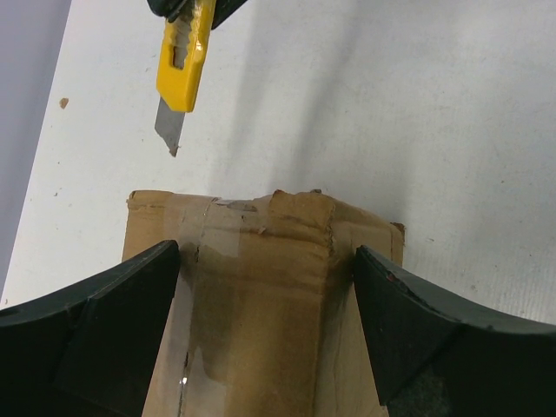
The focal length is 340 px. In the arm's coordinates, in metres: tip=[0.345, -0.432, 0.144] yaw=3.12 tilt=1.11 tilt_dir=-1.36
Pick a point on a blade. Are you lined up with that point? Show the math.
Blade: at (168, 130)
Spot straight below the gripper: (264, 251)
Error right in the image ≈ -0.042 m
Error up in the image ≈ 0.055 m
Image right, in the arm's axes = (cos(yaw), sin(yaw)) = (cos(3.12), sin(3.12)) = (-1.000, 0.022)
Image up, in the arm's axes = (-sin(yaw), cos(yaw)) = (-0.022, -1.000)
Move = error right · image right + error up · image up = -0.042 · (-1.000, 0.022) + 0.055 · (-0.022, -1.000) = (0.041, -0.056) m
Target = tip + move = (0.345, -0.432) + (0.041, -0.056) = (0.386, -0.488) m
Length of the move = √(0.041² + (-0.056)²) = 0.069 m
Lined up (within 0.02 m)? 0.069 ≥ 0.02, so no
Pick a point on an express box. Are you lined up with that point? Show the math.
Express box: at (261, 321)
Spot straight below the gripper: (264, 251)
Error right in the image ≈ 0.008 m
Error up in the image ≈ -0.027 m
Image right, in the arm's axes = (cos(yaw), sin(yaw)) = (cos(3.12), sin(3.12)) = (-1.000, 0.022)
Image up, in the arm's axes = (-sin(yaw), cos(yaw)) = (-0.022, -1.000)
Move = error right · image right + error up · image up = 0.008 · (-1.000, 0.022) + (-0.027) · (-0.022, -1.000) = (-0.007, 0.027) m
Target = tip + move = (0.345, -0.432) + (-0.007, 0.027) = (0.338, -0.405) m
Length of the move = √((-0.007)² + 0.027²) = 0.028 m
Lined up (within 0.02 m)? 0.028 ≥ 0.02, so no
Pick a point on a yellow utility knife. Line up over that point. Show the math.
Yellow utility knife: at (184, 61)
Spot straight below the gripper: (264, 251)
Error right in the image ≈ -0.022 m
Error up in the image ≈ 0.077 m
Image right, in the arm's axes = (cos(yaw), sin(yaw)) = (cos(3.12), sin(3.12)) = (-1.000, 0.022)
Image up, in the arm's axes = (-sin(yaw), cos(yaw)) = (-0.022, -1.000)
Move = error right · image right + error up · image up = -0.022 · (-1.000, 0.022) + 0.077 · (-0.022, -1.000) = (0.020, -0.077) m
Target = tip + move = (0.345, -0.432) + (0.020, -0.077) = (0.365, -0.509) m
Length of the move = √(0.020² + (-0.077)²) = 0.080 m
Lined up to begin with (within 0.02 m)? 0.080 ≥ 0.02, so no
